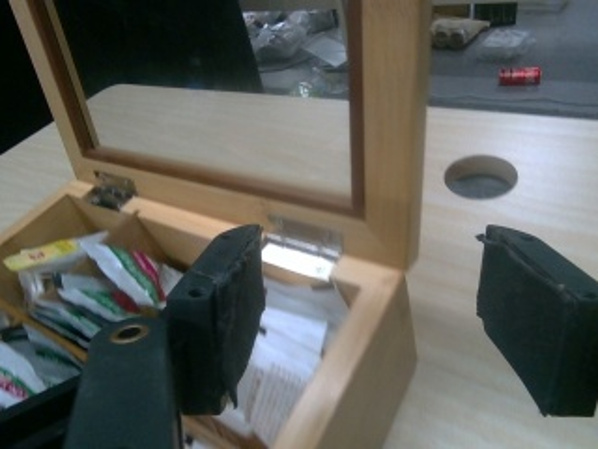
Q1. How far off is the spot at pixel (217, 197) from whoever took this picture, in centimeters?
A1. About 20 centimeters

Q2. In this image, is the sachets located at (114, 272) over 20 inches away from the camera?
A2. No

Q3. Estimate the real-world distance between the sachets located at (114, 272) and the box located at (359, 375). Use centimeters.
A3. About 12 centimeters

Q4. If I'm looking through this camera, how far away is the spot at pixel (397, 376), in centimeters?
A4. About 17 centimeters

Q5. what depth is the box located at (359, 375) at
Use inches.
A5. About 5 inches

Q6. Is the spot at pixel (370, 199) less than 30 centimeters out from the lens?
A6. Yes

